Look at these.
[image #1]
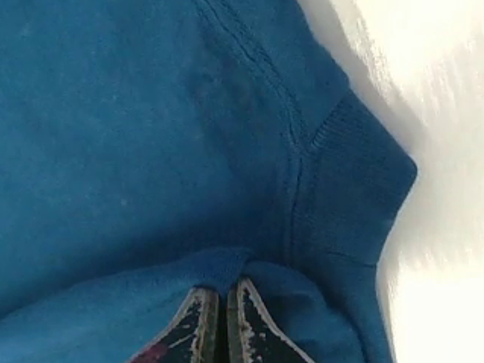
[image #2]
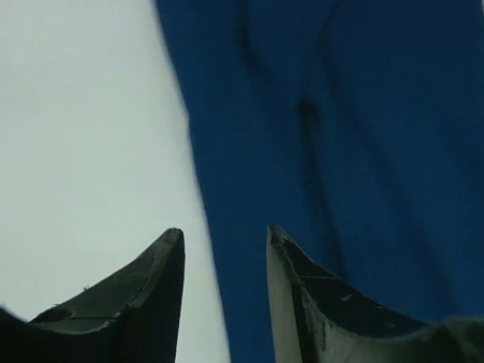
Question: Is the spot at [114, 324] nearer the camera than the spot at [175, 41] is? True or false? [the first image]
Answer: false

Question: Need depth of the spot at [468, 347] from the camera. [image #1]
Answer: 5.8in

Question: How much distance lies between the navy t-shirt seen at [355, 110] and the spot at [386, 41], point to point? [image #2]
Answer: 1.8in

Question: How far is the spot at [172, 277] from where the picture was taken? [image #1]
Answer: 6.5in

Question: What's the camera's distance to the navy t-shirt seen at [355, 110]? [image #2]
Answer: 11.0in

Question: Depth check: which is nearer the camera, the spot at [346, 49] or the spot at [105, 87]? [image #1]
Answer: the spot at [346, 49]

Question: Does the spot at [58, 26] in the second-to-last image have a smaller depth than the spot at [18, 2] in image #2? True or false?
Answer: true

